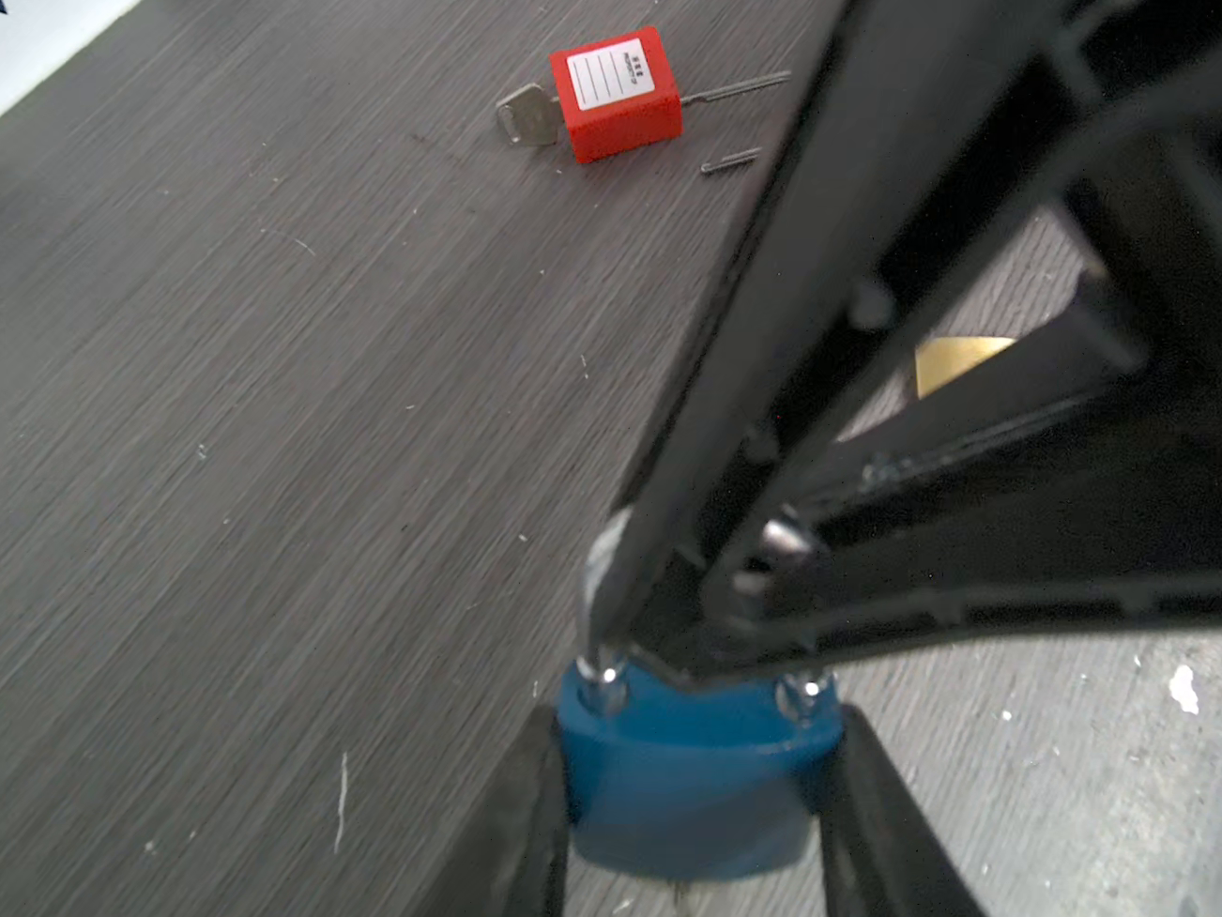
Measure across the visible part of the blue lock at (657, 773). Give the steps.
True size ~ 3.4 cm
Edges: (566, 766), (815, 787)
Size in pixels = sqrt((815 - 566)**2 + (787 - 766)**2) = 250 px
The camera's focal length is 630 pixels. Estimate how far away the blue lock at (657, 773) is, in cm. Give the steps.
Distance = focal length * true size / size in pixels = 630 * 3.4 / 250 = 8.6 cm
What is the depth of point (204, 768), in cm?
19.0
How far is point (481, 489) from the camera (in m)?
0.214
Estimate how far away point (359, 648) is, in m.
0.199
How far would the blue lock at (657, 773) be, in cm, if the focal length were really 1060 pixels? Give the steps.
Distance = focal length * true size / size in pixels = 1060 * 3.4 / 250 = 14.4 cm
